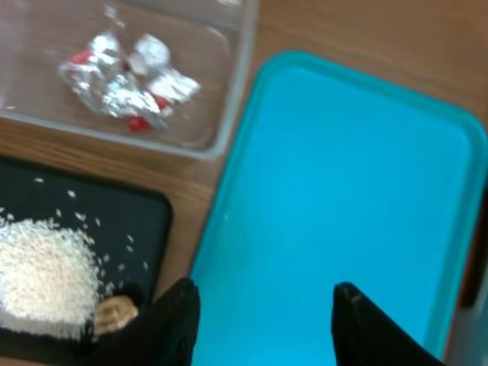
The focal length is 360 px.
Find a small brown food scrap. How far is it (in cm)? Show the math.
Position in the image: (117, 311)
Edge pixels: (93, 324), (133, 304)
Apparent size = sqrt((133 - 93)^2 + (324 - 304)^2) = 45 px
Real size ≈ 4.5 cm
Distance = focal length * real size / apparent size = 360 * 4.5 / 45 = 36.0 cm
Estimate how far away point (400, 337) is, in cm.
6.3
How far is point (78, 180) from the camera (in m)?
0.39
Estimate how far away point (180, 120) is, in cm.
41.6
